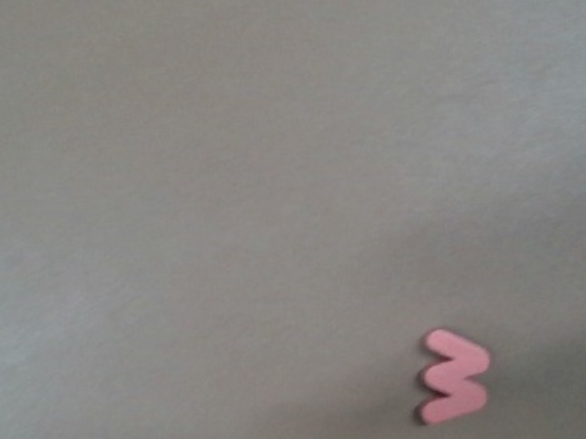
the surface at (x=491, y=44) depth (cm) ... 26.0
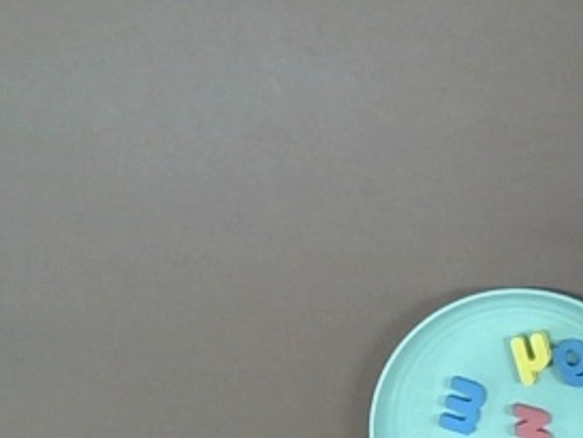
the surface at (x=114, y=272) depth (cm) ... 60.8
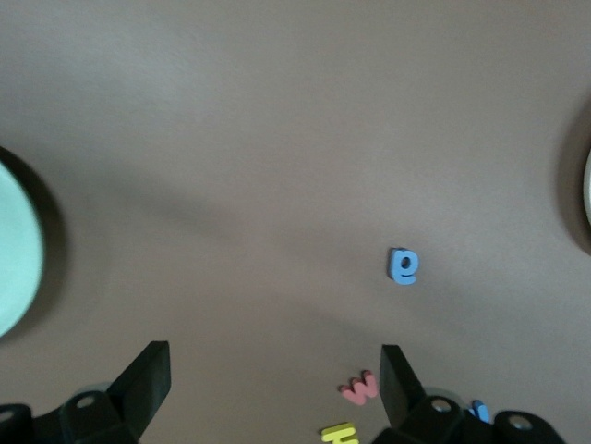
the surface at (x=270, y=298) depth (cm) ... 34.0
